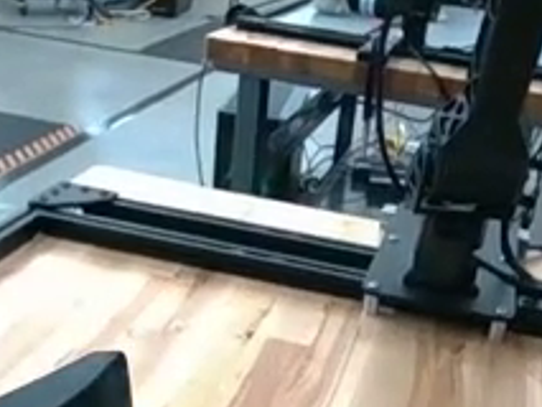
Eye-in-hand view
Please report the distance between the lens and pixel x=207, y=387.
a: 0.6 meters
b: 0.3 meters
a
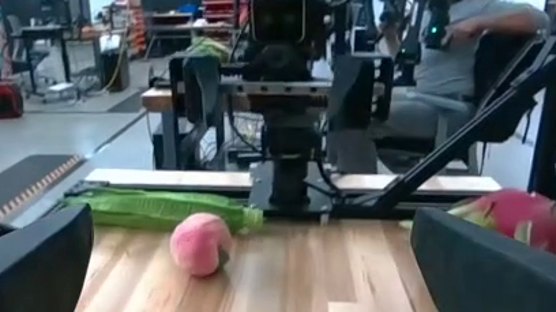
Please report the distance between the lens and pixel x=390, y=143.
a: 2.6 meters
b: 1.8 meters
b
